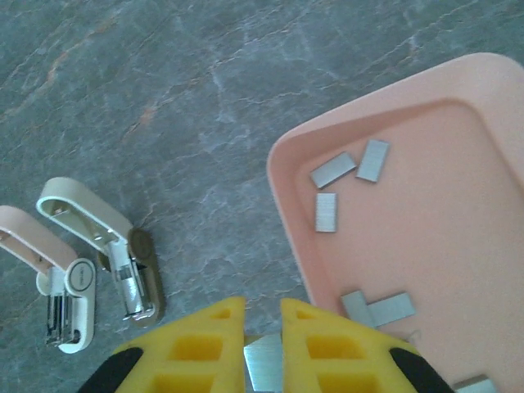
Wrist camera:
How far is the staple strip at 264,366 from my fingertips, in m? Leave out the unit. 0.015
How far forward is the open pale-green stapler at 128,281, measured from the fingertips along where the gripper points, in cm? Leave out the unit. 9.6
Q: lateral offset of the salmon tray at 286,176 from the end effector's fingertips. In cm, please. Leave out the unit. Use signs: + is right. 1.3
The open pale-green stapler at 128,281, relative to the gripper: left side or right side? left
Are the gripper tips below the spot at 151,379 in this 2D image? no
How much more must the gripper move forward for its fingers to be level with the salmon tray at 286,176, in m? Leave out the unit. 0.114
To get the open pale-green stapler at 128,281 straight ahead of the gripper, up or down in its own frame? down
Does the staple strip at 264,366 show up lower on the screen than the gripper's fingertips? yes
